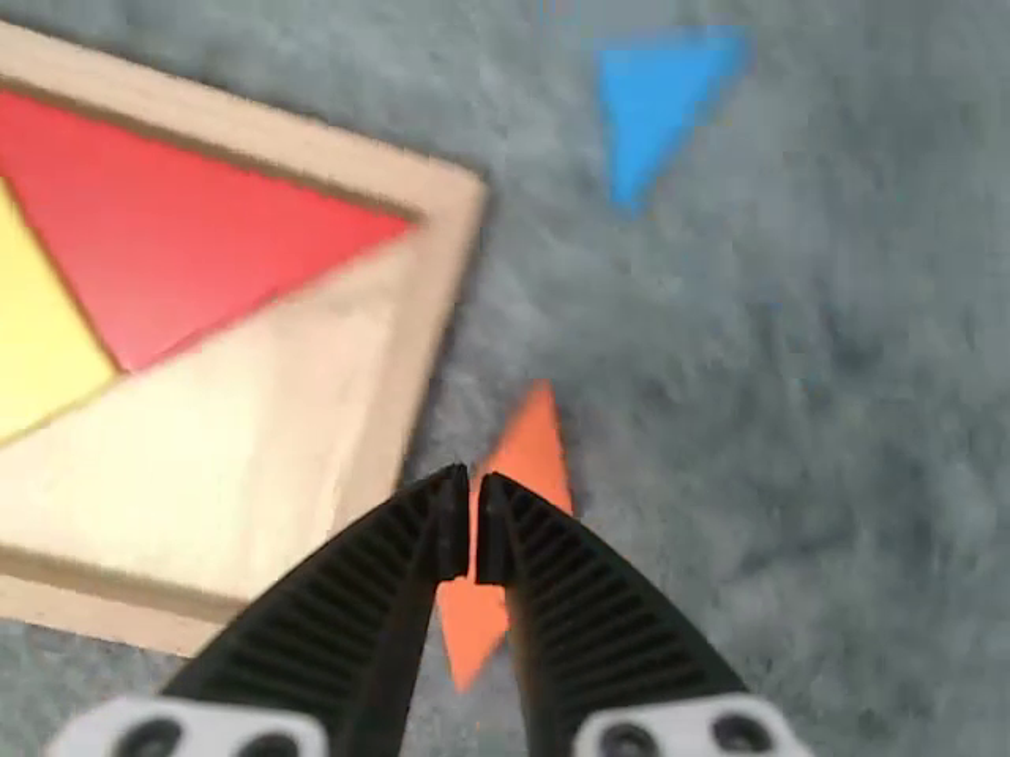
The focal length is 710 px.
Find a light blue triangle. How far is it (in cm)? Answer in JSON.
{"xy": [657, 85], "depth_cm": 16.3}
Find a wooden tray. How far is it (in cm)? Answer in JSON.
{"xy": [169, 495], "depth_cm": 16.8}
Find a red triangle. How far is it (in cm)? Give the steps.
Pixel: (169, 240)
Edge pixels: (136, 368), (205, 156)
Span in pixels = √((205 − 136)² + (368 − 156)²) = 223 px
True span ≈ 4.9 cm
Distance from the camera = focal length × true span ÷ span in pixels = 710 × 4.9 ÷ 223 = 15.6 cm
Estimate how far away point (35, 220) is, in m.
0.156
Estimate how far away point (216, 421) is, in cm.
16.7
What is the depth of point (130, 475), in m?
0.167
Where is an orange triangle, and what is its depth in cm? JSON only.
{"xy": [527, 456], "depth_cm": 16.8}
